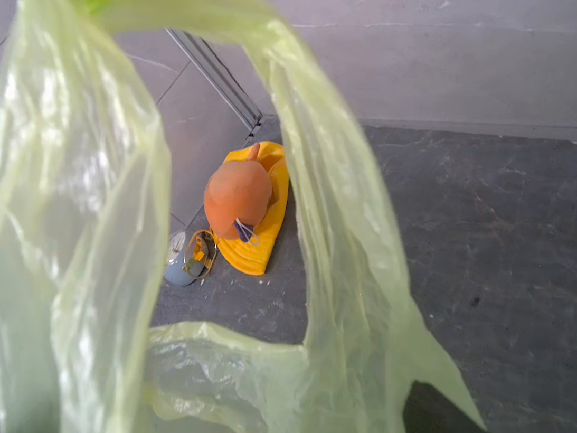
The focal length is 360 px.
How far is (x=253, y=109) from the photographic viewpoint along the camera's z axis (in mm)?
797

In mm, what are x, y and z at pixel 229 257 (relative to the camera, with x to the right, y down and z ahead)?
(-96, 59, 557)

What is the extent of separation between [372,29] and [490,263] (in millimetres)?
266

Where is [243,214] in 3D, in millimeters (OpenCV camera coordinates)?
(-66, -4, 484)

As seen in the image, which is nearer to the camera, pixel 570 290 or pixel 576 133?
pixel 570 290

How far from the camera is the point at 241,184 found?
1.606 feet

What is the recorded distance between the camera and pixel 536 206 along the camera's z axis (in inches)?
13.79

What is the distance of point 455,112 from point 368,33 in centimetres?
13.8

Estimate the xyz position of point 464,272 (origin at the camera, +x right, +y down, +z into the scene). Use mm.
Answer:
(159, 47, 354)

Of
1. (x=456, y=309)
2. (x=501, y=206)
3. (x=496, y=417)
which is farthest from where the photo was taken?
(x=501, y=206)

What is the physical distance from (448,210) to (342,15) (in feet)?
0.803

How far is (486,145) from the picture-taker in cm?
41.0

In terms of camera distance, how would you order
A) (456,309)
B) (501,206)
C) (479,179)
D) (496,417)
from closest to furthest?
(496,417)
(456,309)
(501,206)
(479,179)

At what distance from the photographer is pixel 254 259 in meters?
0.511

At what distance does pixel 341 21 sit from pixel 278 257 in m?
0.297

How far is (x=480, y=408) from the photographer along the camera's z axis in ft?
0.971

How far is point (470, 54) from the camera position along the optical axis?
37.6 cm

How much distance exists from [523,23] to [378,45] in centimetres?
15.0

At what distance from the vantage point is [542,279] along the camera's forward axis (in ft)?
1.043

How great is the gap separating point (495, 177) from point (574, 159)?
0.060 meters

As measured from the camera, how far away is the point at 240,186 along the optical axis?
1.602 feet

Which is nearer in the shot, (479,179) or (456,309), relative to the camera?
(456,309)
